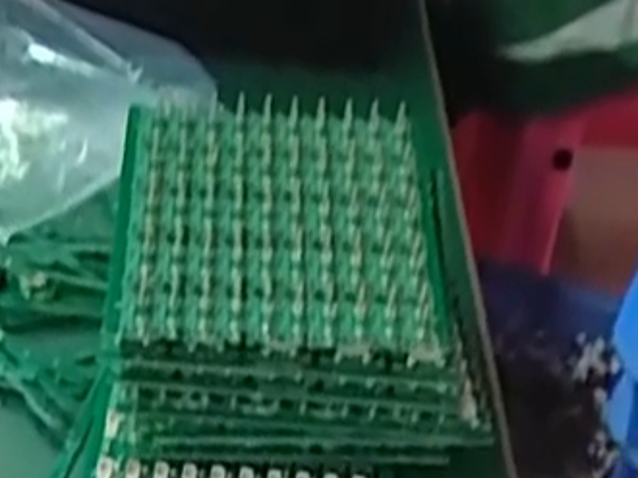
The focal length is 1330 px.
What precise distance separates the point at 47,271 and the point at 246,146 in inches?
3.57

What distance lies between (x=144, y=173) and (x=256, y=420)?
0.241 feet

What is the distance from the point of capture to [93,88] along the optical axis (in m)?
0.443

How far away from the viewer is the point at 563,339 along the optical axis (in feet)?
3.435

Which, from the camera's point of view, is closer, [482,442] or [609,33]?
[482,442]

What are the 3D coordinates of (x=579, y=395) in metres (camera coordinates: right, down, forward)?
(0.178, 0.107, 0.918)

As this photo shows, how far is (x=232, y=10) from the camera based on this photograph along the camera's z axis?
80.1 cm

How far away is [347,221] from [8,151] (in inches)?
5.62

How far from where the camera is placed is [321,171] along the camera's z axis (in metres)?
0.368

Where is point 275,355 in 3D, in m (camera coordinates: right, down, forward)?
(-0.011, 0.028, 0.324)

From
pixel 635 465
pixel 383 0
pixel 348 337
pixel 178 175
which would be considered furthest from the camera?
pixel 383 0

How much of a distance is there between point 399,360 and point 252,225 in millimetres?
53

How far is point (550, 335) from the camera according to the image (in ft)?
3.449

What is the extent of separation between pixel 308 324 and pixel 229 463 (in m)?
0.050

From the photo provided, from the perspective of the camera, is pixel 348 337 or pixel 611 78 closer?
pixel 348 337

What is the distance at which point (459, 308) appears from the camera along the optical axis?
39.4 cm

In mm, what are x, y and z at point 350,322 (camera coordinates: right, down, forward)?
(8, 20, 325)

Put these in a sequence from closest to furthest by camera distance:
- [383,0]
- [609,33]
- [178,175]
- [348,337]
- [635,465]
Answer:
[348,337] → [178,175] → [635,465] → [383,0] → [609,33]

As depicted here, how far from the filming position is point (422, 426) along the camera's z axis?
13.55 inches

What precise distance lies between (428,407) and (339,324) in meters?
0.035

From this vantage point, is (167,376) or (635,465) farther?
(635,465)

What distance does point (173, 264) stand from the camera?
0.334 meters

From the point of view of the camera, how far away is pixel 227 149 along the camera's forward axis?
0.370 m
